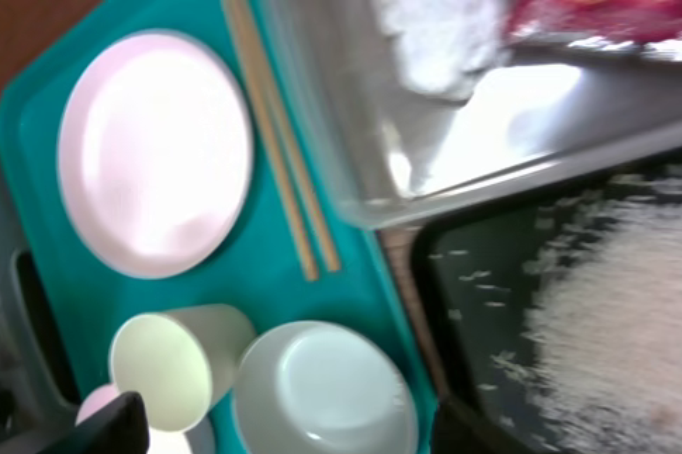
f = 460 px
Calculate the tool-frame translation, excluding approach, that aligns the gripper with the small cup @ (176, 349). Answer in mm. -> Go 70 mm to the left and 102 mm down.
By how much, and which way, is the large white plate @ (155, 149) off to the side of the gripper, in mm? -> 109 mm to the left, roughly.
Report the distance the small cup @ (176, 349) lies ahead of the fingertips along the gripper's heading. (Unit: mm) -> It's 161 mm.
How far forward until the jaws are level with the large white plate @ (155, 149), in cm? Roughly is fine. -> Roughly 30 cm ahead of the tips.
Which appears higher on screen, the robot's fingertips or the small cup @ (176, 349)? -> The small cup @ (176, 349) is higher in the image.
